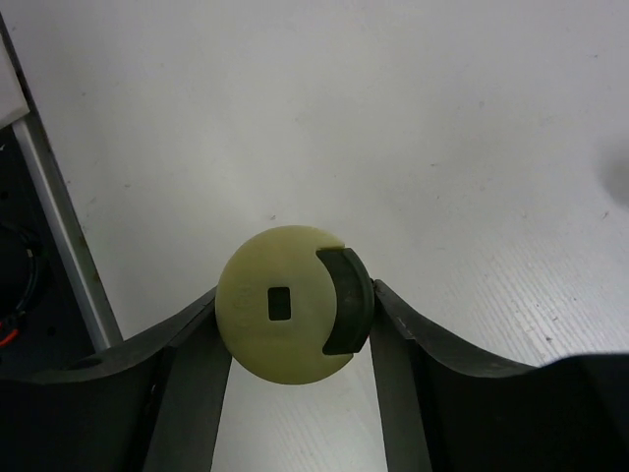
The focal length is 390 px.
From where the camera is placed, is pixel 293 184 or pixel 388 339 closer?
pixel 388 339

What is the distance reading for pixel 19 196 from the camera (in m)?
0.252

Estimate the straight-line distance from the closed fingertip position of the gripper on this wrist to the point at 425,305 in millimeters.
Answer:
88

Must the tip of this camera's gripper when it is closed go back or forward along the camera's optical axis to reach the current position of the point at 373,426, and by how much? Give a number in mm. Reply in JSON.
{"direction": "forward", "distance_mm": 52}

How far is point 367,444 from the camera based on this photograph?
0.657 ft

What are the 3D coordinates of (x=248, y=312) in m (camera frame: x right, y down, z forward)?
(-0.019, 0.021, 0.111)

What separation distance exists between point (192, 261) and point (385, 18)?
19.2 centimetres

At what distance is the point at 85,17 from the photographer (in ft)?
0.913

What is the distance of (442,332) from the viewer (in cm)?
9.2

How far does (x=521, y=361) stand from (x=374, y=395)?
3.02 inches

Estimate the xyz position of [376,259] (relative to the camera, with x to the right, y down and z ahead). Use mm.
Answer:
(34, 11, 216)

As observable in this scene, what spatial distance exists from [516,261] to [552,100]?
0.308 feet

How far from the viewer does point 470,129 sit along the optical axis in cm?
22.1

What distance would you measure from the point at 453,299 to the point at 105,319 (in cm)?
20.4

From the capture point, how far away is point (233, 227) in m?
0.232

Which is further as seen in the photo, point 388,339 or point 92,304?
point 92,304

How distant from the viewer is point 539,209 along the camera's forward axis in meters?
0.207

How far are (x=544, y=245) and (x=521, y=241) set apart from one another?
12 mm

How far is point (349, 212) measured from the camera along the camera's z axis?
0.223 metres

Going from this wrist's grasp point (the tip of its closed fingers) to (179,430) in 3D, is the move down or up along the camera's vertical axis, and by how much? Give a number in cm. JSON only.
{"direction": "down", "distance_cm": 2.4}

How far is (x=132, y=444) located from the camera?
0.066 metres

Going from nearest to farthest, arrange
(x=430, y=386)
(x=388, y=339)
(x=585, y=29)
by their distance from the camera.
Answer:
(x=430, y=386), (x=388, y=339), (x=585, y=29)

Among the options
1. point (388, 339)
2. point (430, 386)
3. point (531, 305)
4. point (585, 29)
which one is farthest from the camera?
point (585, 29)

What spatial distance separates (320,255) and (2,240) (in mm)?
209

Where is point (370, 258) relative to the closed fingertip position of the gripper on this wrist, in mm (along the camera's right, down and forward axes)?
(35, -8, 68)

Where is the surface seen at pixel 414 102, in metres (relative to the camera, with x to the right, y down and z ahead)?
(0.058, -0.080, 0.229)

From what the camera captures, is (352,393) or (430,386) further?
(352,393)
